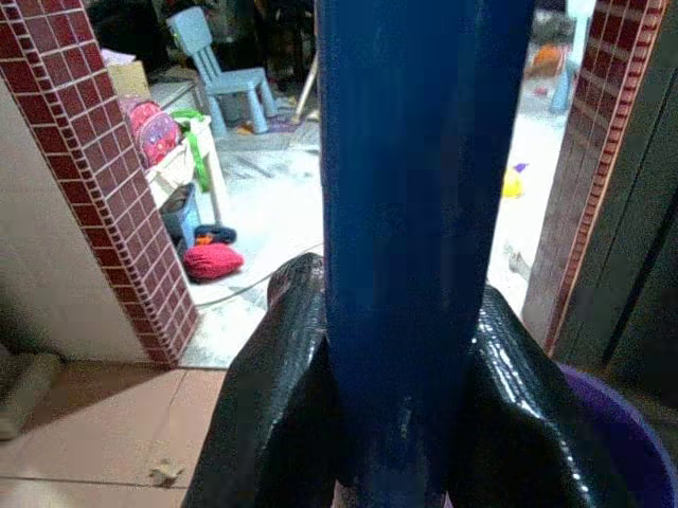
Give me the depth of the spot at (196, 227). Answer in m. Estimated at 1.483 meters.
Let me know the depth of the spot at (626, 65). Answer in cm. 63.7 centimeters from the camera.
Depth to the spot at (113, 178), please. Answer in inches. Somewhere near 33.2 inches.
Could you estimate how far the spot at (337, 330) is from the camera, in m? Around 0.058 meters.
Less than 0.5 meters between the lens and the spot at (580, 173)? no
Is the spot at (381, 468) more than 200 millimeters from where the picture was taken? no
